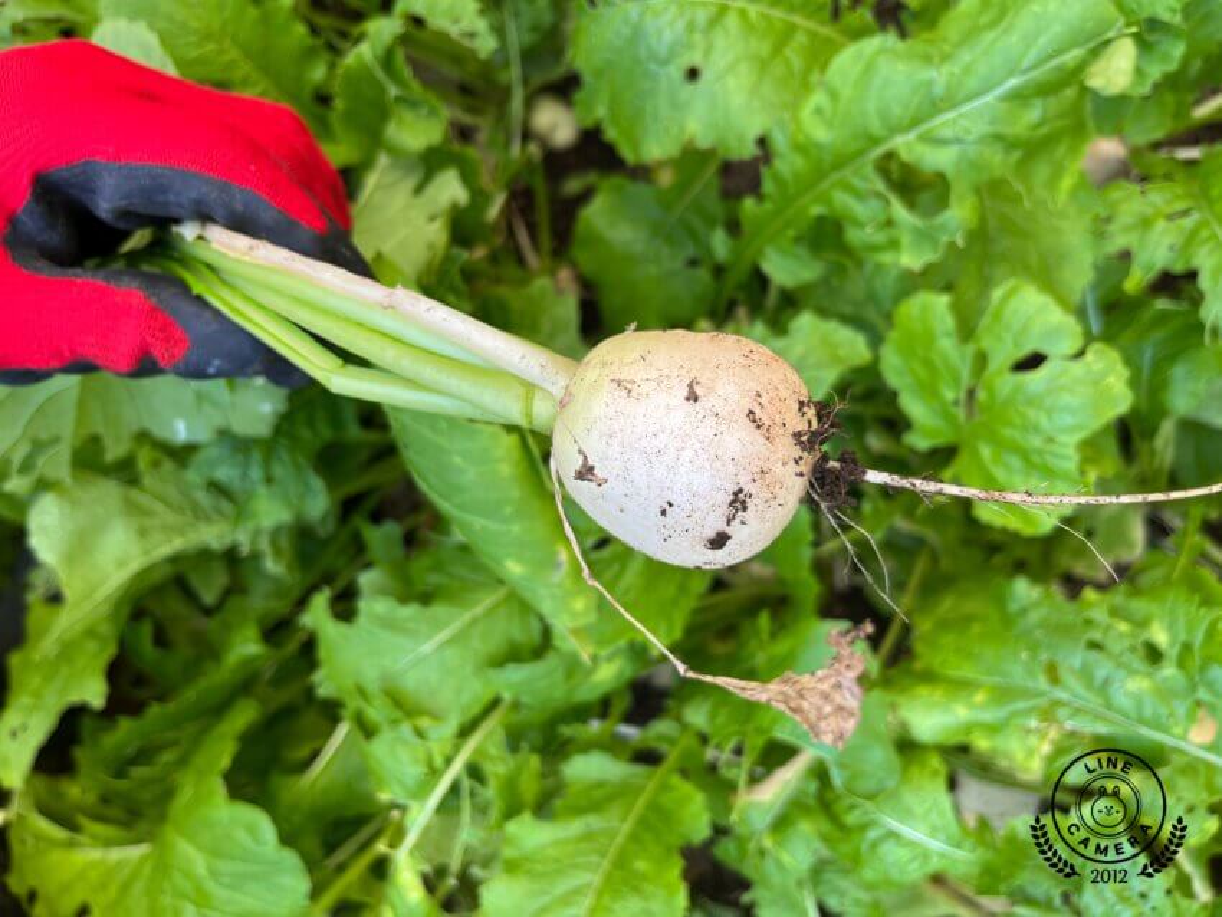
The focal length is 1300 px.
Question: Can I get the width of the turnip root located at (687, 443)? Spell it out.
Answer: Seven centimetres

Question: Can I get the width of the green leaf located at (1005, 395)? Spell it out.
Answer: Nine centimetres

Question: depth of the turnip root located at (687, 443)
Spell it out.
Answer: Thirty-five centimetres

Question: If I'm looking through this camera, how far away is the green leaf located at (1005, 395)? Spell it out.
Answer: Forty-four centimetres

